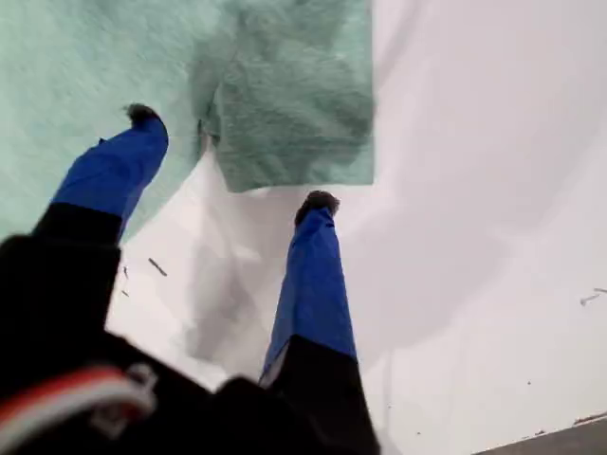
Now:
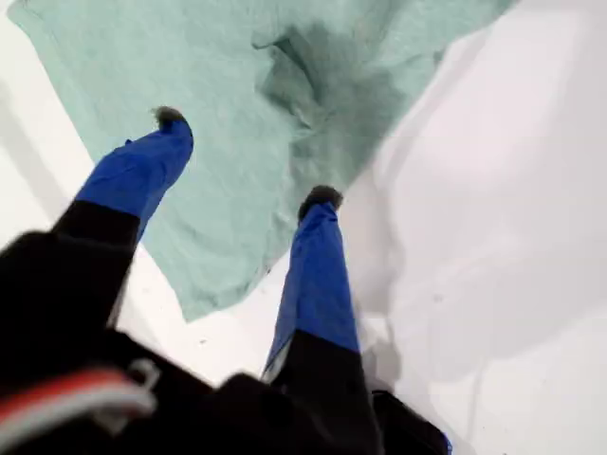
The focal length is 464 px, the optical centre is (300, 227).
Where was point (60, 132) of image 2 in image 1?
out of view
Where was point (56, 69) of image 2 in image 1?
out of view
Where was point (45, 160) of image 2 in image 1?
out of view
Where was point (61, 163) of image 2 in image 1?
out of view
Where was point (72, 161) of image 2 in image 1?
out of view
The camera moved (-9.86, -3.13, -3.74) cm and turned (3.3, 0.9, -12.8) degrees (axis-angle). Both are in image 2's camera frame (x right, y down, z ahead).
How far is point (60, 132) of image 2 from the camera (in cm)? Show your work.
In image 1: out of view, so can't triangulate
Estimated depth ≈ 36.4 cm
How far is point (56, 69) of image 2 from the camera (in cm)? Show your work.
In image 1: out of view, so can't triangulate
Estimated depth ≈ 34.0 cm
